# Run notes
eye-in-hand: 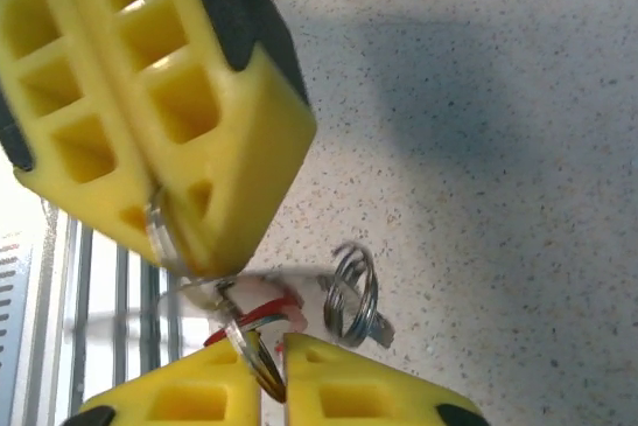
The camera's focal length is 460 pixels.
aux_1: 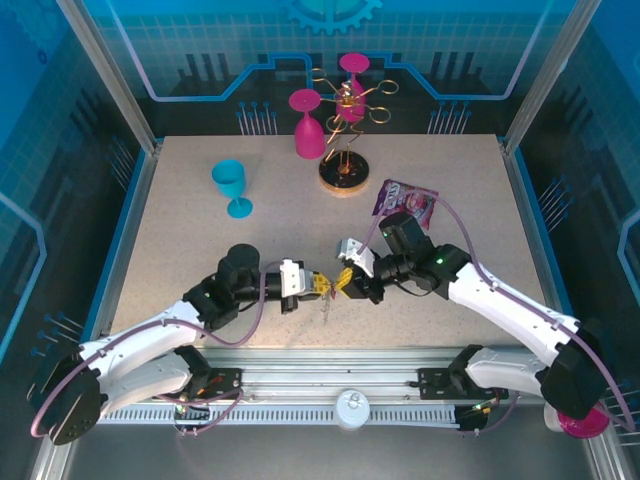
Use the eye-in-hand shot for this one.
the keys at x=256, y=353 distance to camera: 0.08 m
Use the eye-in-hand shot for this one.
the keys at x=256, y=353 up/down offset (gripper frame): up by 0.01 m
